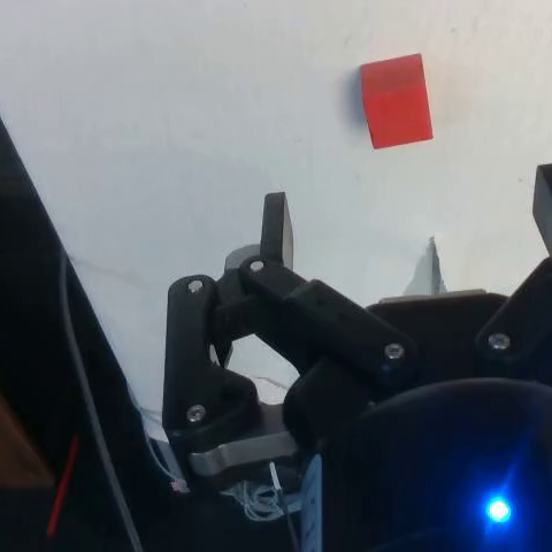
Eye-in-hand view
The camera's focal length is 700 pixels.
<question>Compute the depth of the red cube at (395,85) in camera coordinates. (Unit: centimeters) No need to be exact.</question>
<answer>about 53 centimeters</answer>
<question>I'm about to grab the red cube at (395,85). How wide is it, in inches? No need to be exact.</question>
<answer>about 2 inches</answer>
